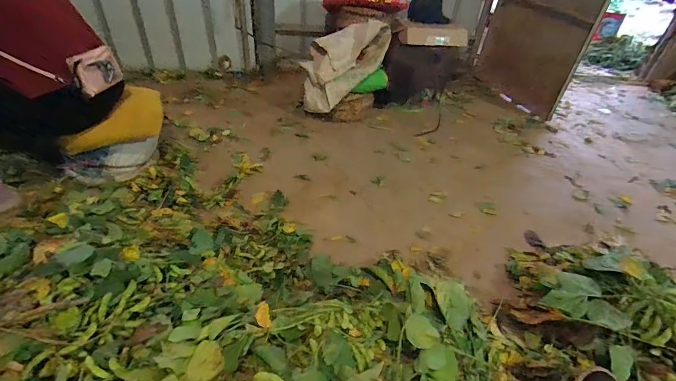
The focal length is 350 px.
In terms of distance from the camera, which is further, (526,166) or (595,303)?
(526,166)

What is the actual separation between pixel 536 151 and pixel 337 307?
1477 millimetres

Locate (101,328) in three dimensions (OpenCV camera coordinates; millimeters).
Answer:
(-434, 254, 635)

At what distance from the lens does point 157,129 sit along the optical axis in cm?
128.4

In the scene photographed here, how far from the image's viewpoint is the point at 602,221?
1.34 metres

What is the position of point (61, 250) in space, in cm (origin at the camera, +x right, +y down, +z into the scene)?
(-56.6, 12.3, 70.8)

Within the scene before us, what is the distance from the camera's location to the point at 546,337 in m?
0.86

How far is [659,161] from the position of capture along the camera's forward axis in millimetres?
1811

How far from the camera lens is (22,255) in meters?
0.80

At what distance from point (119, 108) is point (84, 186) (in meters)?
0.30

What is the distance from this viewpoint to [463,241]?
1196 millimetres

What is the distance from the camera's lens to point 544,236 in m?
1.21

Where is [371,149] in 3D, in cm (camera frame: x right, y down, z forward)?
(17.7, -22.2, 187.1)

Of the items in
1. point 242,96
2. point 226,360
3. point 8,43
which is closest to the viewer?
point 226,360

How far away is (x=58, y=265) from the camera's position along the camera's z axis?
648 millimetres

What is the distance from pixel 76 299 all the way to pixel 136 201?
0.57 meters

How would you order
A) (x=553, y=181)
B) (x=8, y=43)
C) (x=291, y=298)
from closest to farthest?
(x=291, y=298) → (x=8, y=43) → (x=553, y=181)

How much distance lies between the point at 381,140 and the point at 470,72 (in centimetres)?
98.0

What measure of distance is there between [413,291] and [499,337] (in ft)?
0.84

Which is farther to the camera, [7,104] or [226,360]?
[7,104]

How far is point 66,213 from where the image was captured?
3.616 feet

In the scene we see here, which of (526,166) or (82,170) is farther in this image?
(526,166)

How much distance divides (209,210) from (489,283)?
2.959ft
